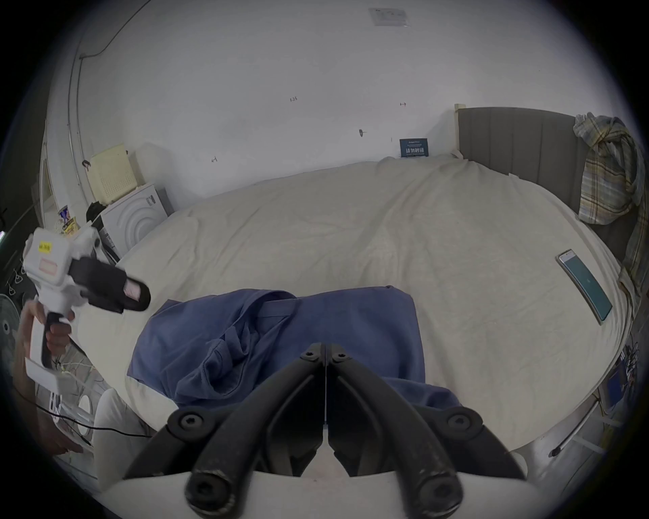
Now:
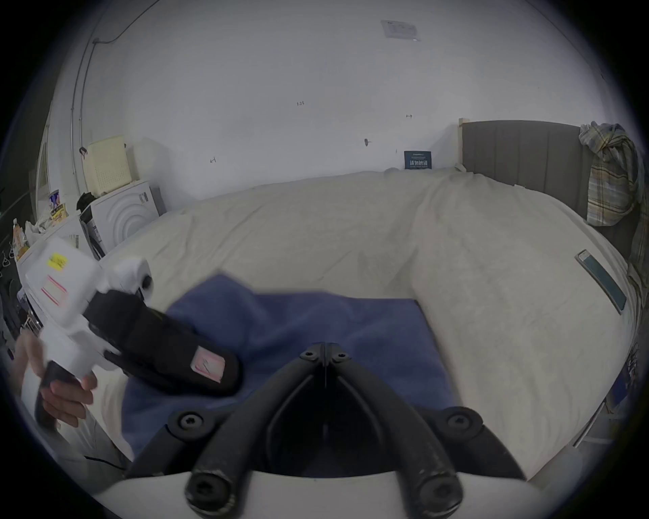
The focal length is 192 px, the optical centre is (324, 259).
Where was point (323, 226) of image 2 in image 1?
[307, 231]
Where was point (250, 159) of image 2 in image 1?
[249, 157]
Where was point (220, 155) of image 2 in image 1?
[221, 155]
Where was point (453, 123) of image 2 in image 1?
[449, 108]
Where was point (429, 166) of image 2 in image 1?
[426, 153]
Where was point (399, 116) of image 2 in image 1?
[392, 105]
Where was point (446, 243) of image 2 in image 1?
[409, 246]
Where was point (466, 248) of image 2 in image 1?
[427, 251]
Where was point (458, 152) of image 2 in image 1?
[455, 138]
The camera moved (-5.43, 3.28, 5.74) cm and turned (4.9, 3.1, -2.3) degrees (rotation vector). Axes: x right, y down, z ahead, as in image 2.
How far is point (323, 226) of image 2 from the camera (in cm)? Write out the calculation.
Same point in image 1: (307, 231)
Lens distortion: small
Without the rotation = (307, 231) rotated by (-4.9, -3.1, 2.3) degrees = (297, 247)
Shift in x = 297 - 323 = -26 px
Pixels from centre = 297 - 324 = -27 px
Depth = (focal length × move right - pixels from centre × move ahead) / shift = (192 × (-5.43) - (-27) × 5.74) / (-26) = (-1042.56 - (-154.98)) / (-26) = -887.58 / (-26) = 34.1 cm
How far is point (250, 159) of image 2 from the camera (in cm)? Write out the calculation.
Same point in image 1: (249, 157)
Lens distortion: too large to triangulate
Estimated depth ≈ 103.7 cm
